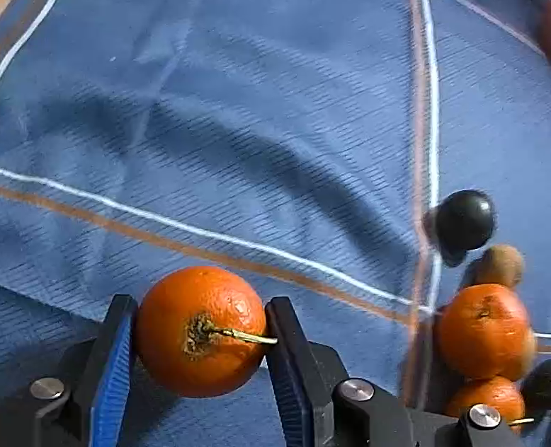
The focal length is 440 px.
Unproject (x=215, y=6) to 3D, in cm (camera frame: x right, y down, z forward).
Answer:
(-2.6, -10.5, 19.1)

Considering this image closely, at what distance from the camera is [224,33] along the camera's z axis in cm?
18.7

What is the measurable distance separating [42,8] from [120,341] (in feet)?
0.52

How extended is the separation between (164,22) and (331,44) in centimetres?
8.4

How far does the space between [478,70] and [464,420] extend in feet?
0.77

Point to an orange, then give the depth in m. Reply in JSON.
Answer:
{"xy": [200, 329], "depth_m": 0.107}

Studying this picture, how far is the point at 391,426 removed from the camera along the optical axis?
0.07 metres

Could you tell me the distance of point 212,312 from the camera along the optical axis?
0.359 feet

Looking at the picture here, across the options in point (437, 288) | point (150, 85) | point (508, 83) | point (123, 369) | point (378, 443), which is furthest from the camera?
point (508, 83)

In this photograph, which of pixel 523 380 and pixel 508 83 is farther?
pixel 508 83

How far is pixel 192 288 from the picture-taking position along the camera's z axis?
0.369 ft

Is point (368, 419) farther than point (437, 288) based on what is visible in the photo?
No

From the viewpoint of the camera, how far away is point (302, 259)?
0.545 feet

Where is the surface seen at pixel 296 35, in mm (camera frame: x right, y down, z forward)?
(13, -92, 201)

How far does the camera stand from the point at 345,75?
0.667ft

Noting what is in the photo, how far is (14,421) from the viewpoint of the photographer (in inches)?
2.45

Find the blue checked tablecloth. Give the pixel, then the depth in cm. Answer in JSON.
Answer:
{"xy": [118, 63], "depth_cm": 16.3}

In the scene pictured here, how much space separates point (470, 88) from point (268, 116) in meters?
0.14

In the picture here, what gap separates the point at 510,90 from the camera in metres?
0.25
